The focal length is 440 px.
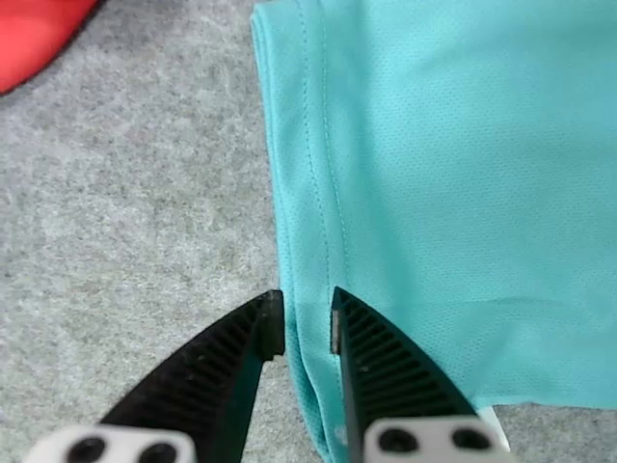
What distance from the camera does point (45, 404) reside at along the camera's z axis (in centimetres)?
18.5

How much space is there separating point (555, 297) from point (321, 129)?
106 millimetres

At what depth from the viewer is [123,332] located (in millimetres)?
175

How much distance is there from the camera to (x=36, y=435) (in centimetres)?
18.9

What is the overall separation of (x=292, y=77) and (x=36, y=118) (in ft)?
0.303

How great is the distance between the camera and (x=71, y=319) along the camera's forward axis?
175 mm

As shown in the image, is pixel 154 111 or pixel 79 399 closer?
pixel 154 111

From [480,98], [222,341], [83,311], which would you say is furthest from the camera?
[83,311]

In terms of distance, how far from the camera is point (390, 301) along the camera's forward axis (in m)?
0.157

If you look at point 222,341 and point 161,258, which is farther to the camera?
point 161,258

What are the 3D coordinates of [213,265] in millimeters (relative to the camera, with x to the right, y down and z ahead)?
(-32, 14, 166)

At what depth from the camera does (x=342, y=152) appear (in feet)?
0.495

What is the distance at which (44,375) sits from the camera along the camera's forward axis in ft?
0.595

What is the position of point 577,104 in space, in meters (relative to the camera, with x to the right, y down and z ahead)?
(0.094, -0.041, 0.147)

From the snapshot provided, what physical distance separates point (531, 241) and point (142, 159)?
143mm

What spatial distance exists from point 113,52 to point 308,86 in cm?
6.7

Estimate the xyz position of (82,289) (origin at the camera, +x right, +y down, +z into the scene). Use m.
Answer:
(-0.084, 0.024, 0.171)

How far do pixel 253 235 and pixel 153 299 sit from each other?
47 mm

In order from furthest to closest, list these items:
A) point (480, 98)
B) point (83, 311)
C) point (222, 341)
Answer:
point (83, 311) > point (480, 98) > point (222, 341)

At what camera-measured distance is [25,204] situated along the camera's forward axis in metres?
0.164

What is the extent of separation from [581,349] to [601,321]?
1.2 cm

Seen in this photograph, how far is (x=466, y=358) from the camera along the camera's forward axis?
0.516 feet

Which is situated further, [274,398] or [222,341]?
[274,398]
